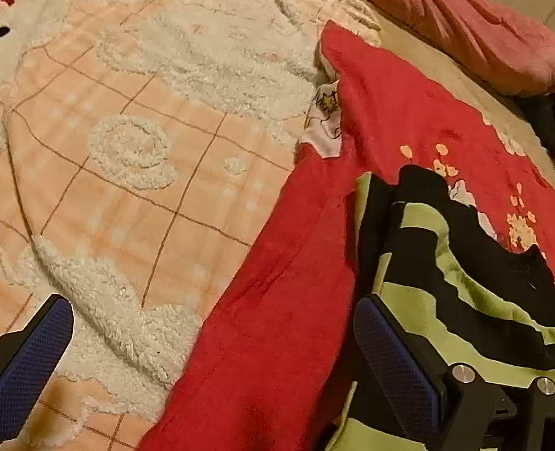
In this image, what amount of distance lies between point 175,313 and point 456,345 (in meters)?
0.195

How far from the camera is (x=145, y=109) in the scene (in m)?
0.252

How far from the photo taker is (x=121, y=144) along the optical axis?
0.228 meters

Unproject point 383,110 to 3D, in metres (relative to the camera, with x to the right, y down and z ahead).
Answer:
(0.120, -0.122, 0.356)

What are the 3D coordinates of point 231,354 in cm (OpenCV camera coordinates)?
(-2.3, 7.0, 17.7)

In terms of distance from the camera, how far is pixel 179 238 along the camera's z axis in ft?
0.701

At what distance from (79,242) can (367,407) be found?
7.31 inches

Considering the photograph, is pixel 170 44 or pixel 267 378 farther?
pixel 170 44

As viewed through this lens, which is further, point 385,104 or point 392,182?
point 385,104

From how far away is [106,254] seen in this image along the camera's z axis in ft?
0.621

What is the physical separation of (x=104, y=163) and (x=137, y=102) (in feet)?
0.229

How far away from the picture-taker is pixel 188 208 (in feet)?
0.741

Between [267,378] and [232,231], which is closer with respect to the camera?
[267,378]

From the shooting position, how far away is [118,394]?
0.151m

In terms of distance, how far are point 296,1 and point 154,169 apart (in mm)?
415

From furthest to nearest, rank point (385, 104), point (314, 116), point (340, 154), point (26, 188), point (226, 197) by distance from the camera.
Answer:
point (385, 104), point (314, 116), point (340, 154), point (226, 197), point (26, 188)

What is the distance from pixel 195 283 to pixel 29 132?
6.47 inches

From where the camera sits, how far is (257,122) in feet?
0.959

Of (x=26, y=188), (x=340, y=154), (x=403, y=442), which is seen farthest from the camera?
(x=340, y=154)

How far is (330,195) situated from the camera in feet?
0.845

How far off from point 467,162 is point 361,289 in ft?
0.912

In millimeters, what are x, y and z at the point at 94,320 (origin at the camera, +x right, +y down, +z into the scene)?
(-97, 54, 165)

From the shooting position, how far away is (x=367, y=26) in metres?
0.537
